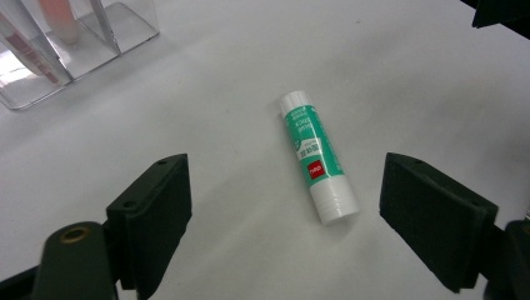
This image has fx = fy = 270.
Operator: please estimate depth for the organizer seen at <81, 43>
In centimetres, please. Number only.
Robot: 19.0
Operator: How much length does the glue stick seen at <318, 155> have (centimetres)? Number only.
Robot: 9.5
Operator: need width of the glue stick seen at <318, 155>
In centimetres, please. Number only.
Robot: 2.4
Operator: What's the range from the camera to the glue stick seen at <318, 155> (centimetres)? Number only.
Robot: 18.0
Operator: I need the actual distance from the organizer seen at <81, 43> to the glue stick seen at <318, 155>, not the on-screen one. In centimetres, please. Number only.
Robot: 18.3
